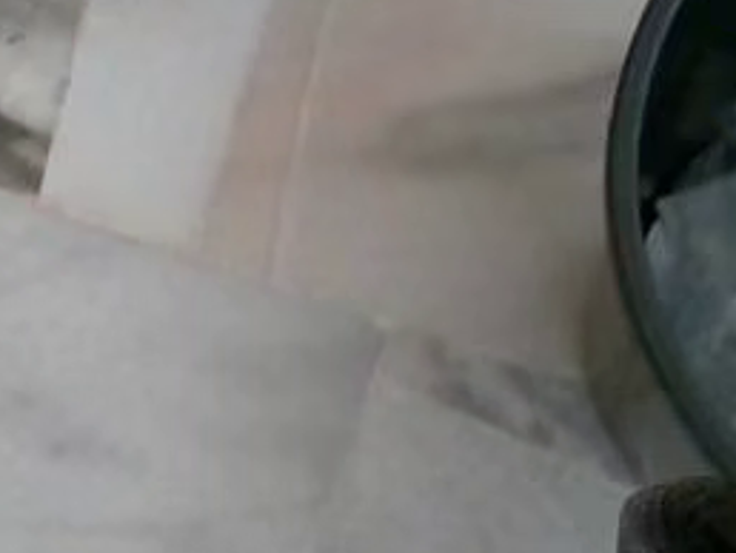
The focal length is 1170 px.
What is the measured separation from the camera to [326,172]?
0.706m

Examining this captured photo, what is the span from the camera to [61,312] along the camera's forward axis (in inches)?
27.16

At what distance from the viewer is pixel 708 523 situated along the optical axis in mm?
90

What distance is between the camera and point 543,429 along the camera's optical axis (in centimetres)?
66.1

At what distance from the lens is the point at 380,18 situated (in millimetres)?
729

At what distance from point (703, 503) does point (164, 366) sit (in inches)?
23.75

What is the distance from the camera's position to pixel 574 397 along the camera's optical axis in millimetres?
665

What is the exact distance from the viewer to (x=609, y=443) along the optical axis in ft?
2.158

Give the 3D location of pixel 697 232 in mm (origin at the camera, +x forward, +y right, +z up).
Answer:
(573, 149, 18)

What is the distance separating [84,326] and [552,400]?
0.901 ft

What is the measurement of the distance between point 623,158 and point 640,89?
0.022 m

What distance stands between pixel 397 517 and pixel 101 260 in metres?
0.234

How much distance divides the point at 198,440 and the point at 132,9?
0.274m

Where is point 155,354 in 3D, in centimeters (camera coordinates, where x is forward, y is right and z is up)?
(68.0, -12.6, -4.6)

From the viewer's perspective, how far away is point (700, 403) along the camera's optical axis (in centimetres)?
37.5

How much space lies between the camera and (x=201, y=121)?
2.350 feet

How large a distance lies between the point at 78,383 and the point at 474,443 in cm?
23.4

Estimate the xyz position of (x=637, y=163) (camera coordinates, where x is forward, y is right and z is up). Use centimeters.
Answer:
(39.1, 8.3, 3.4)
